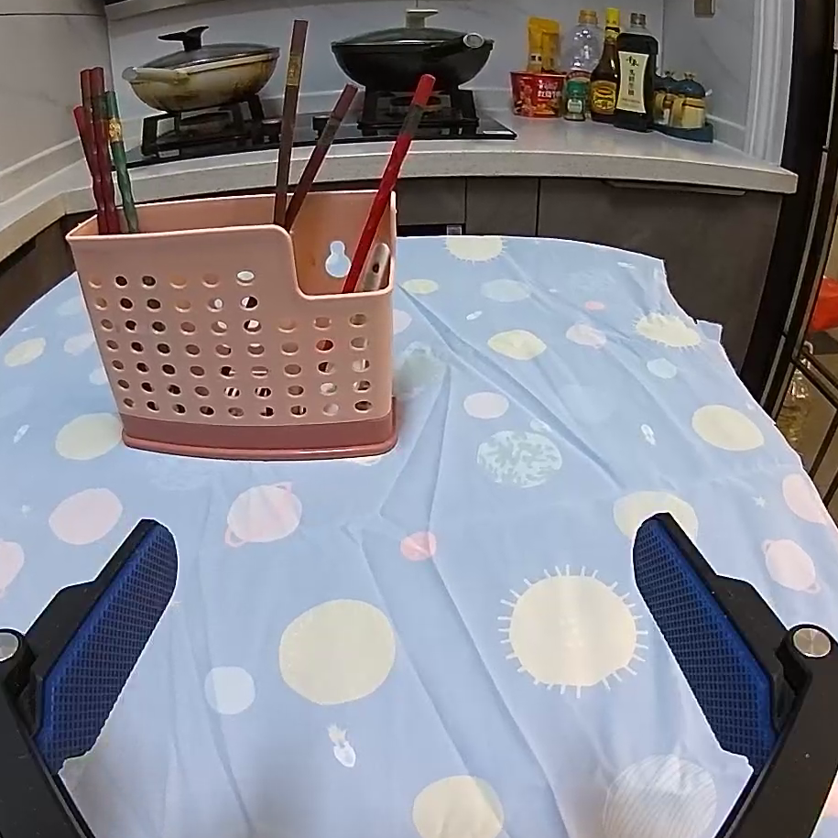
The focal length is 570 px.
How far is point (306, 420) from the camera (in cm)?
32.9
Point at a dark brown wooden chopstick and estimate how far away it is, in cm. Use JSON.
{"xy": [283, 146], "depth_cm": 28.3}
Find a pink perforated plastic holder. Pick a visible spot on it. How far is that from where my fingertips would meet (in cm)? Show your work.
Where the fingertips would meet: at (411, 524), depth ≈ 12.9 cm
Pink perforated plastic holder: at (232, 349), depth ≈ 30.1 cm
Forward = object depth - fingertip depth = 30.1 - 12.9 = 17.2 cm
Right of the fingertips ≈ -9.6 cm
Down from the fingertips ≈ -4.6 cm
Distance = √(forward² + right² + down²) = √(17.2² + (-9.6)² + (-4.6)²) = 20.2 cm
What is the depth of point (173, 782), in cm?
16.7
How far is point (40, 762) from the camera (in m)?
0.044
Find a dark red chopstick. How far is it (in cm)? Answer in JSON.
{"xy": [426, 80], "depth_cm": 29.8}
